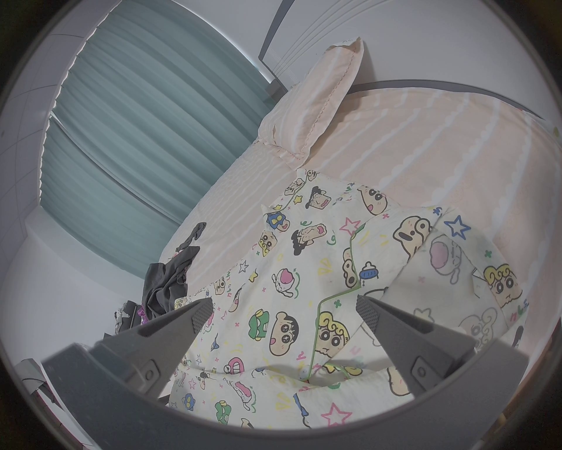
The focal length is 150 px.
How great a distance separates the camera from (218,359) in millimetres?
199

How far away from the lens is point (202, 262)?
0.46 m

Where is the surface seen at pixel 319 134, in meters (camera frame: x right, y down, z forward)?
(0.104, -0.240, 0.359)

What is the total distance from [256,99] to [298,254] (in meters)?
1.55

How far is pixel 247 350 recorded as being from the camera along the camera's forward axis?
7.44 inches

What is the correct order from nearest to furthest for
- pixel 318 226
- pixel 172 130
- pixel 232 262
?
1. pixel 318 226
2. pixel 232 262
3. pixel 172 130

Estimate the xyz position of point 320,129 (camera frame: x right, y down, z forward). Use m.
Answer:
(0.109, -0.259, 0.363)

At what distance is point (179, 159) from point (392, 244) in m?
1.69

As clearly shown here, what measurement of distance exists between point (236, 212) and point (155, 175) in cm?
144.9

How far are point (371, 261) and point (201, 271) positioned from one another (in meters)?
0.46

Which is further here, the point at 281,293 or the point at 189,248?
the point at 189,248

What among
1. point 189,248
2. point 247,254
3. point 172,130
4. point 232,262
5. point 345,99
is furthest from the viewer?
point 172,130

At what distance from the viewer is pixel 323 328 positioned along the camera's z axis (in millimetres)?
130

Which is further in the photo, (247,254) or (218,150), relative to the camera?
(218,150)

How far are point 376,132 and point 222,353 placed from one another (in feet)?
1.73

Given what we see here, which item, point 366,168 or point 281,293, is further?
point 366,168

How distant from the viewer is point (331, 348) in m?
0.12

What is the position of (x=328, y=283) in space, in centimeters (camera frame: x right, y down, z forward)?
(5.6, 6.9, 16.6)

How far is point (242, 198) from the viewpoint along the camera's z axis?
0.52 metres

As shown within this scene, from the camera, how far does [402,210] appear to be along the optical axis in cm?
13.9

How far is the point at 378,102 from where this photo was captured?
295 millimetres

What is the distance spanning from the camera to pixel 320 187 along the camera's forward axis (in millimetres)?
261

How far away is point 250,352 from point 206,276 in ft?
0.87
